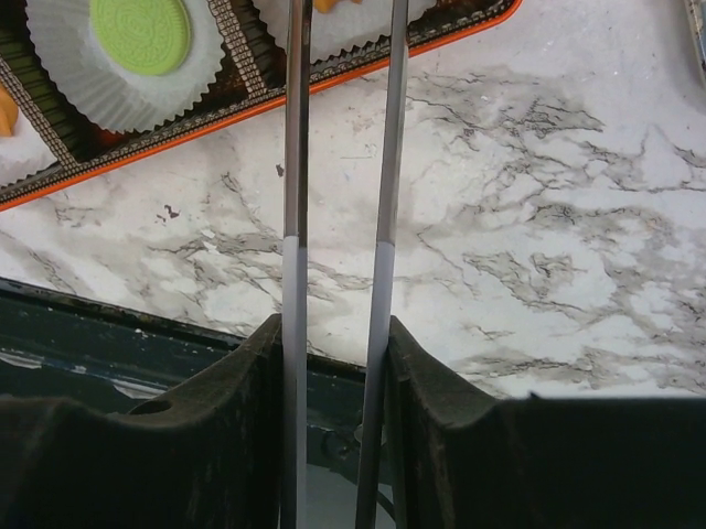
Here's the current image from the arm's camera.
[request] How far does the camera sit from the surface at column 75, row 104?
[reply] 0.204 m
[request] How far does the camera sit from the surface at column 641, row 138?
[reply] 0.220 m
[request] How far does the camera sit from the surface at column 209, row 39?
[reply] 0.203 m
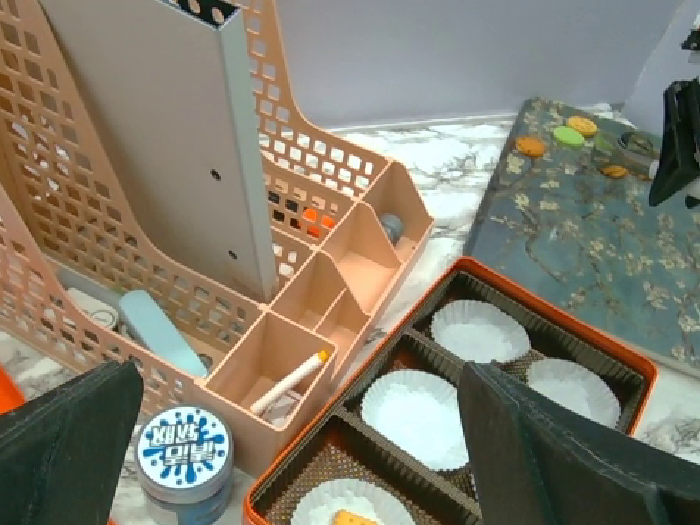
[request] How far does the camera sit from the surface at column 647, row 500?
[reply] 0.064 m
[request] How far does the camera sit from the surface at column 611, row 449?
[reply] 0.087 m
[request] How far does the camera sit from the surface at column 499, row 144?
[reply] 0.826 m
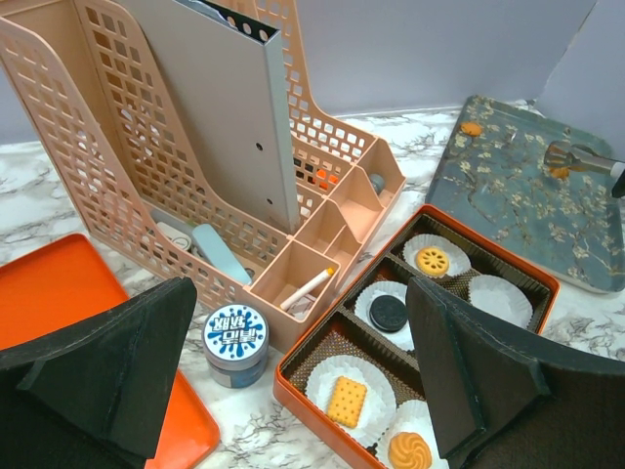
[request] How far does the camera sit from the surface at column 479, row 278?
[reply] 0.507 m
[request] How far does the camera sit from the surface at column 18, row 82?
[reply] 0.334 m
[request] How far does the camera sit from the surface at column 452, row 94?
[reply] 0.824 m
